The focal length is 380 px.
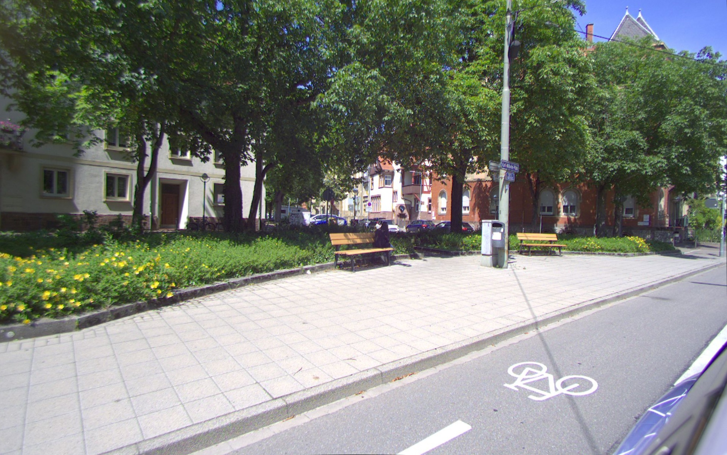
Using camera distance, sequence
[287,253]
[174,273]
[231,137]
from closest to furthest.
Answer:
[174,273]
[287,253]
[231,137]

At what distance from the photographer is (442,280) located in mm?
8131

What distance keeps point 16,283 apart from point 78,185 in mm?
21571

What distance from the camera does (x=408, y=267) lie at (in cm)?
956

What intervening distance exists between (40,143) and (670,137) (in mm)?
32643

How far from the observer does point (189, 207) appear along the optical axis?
26415 mm

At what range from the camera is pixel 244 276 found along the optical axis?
6751 millimetres

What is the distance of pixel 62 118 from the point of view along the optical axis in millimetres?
16048

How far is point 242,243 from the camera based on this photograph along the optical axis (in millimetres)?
9380

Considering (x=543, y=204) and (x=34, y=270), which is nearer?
(x=34, y=270)

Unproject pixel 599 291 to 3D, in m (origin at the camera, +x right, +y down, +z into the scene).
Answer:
(5.09, 1.38, 7.93)

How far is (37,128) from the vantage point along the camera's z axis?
1642 cm

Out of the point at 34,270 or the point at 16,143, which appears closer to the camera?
the point at 34,270

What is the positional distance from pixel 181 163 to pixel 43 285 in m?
23.9

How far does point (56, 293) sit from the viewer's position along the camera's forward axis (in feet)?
13.7

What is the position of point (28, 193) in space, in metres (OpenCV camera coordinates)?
(-17.37, -1.47, 19.75)

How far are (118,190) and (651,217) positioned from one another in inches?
1654

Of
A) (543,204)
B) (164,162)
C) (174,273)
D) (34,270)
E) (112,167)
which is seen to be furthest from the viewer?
(543,204)

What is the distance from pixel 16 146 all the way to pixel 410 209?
153ft

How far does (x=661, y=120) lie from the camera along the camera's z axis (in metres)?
19.4

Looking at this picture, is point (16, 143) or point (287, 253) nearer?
point (287, 253)

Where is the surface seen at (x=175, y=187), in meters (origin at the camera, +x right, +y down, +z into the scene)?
(-13.30, -2.49, 27.22)

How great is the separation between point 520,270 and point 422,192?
45346 mm
